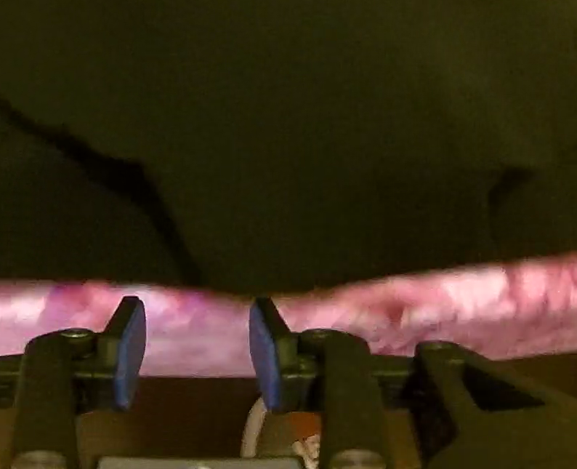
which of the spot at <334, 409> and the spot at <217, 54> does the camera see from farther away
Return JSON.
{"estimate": "spot at <217, 54>"}
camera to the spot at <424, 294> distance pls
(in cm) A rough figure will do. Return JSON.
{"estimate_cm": 32}
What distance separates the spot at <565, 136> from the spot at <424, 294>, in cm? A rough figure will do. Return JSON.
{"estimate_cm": 15}
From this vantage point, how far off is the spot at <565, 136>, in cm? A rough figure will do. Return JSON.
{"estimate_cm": 34}
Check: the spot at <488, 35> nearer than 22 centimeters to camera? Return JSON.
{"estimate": false}
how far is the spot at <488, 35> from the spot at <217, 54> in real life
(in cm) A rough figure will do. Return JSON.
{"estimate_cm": 18}
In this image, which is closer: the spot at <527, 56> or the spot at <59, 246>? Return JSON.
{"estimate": "spot at <59, 246>"}
